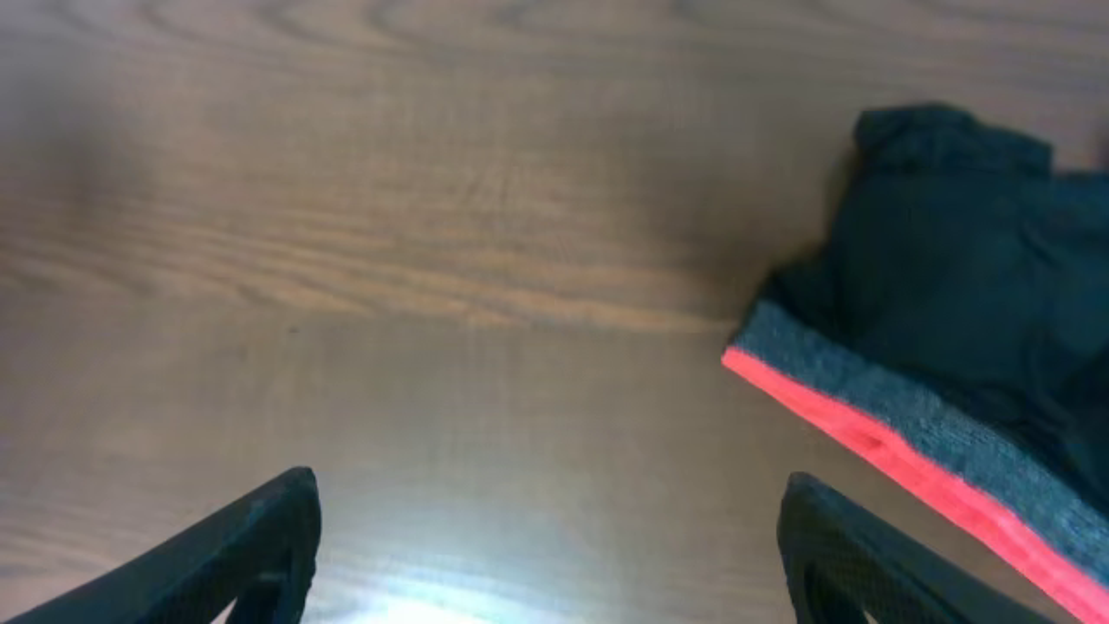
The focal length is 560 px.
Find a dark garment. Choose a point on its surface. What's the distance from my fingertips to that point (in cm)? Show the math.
Where the fingertips would meet: at (547, 515), depth ≈ 9.5 cm
Dark garment: at (953, 285), depth ≈ 31.3 cm
Forward = object depth − fingertip depth = 31.3 − 9.5 = 21.8 cm
Right of the fingertips ≈ 22.7 cm
Down from the fingertips ≈ -4.8 cm
Distance = √(forward² + right² + down²) = √(21.8² + 22.7² + (-4.8)²) = 31.8 cm
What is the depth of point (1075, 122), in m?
0.372
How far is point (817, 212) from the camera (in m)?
0.372
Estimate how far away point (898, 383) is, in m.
0.328
